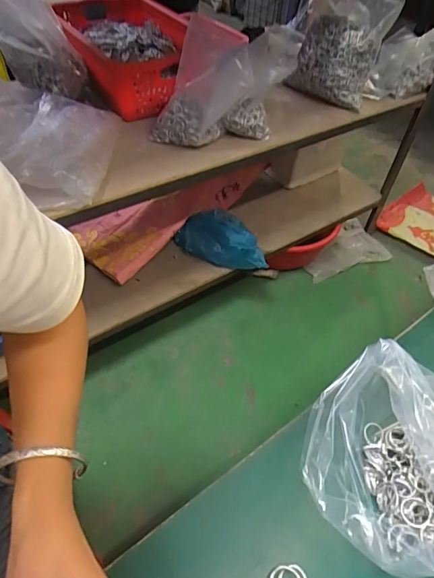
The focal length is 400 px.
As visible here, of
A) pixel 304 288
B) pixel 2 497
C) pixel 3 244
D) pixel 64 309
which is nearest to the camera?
pixel 3 244

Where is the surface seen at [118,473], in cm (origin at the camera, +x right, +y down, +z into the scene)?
(-23.4, 43.8, 94.8)

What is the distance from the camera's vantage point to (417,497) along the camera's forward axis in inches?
12.50

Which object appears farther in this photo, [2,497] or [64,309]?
[2,497]

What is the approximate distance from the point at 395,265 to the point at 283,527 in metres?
1.345

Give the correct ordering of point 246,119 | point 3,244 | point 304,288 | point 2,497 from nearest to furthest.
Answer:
point 3,244 < point 2,497 < point 246,119 < point 304,288

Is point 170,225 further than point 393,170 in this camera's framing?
No

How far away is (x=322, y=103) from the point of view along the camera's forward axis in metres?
1.038

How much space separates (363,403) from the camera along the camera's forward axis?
36.1 centimetres

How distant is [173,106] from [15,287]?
731 millimetres

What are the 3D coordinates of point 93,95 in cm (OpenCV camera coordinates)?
(-31.0, -48.4, 100.0)

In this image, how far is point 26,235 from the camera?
0.245m

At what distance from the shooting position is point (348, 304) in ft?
4.406

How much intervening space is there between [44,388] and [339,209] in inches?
47.68

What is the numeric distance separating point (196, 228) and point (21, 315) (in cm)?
94.1

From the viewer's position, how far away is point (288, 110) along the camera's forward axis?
1.003 m

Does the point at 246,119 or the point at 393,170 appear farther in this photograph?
the point at 393,170

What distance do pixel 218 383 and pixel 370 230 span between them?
2.886 feet

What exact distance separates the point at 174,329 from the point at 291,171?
67.5cm

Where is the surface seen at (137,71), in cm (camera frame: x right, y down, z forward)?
(-17.8, -48.8, 89.6)

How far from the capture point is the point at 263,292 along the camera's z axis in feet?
4.622

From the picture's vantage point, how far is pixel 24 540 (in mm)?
237

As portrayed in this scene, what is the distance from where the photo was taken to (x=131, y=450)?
100.5cm
